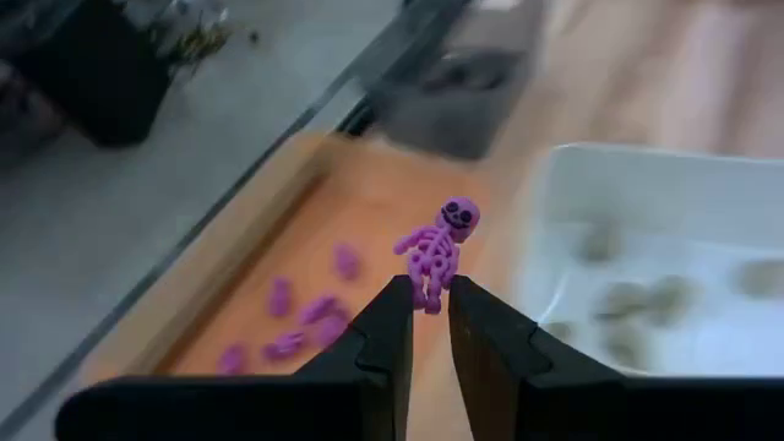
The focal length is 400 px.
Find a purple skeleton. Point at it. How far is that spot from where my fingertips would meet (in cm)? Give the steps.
Where the fingertips would meet: at (432, 293), depth ≈ 11.0 cm
Purple skeleton: at (437, 249), depth ≈ 10.8 cm
Forward = object depth - fingertip depth = 10.8 - 11.0 = -0.2 cm
Right of the fingertips ≈ 0.1 cm
Down from the fingertips ≈ -1.2 cm
Total distance = sqrt(forward^2 + right^2 + down^2) = sqrt((-0.2)^2 + 0.1^2 + (-1.2)^2) = 1.2 cm
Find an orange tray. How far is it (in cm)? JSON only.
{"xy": [233, 311], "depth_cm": 33.9}
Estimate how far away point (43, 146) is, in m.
2.26
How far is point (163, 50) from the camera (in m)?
2.60
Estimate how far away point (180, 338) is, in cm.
32.4
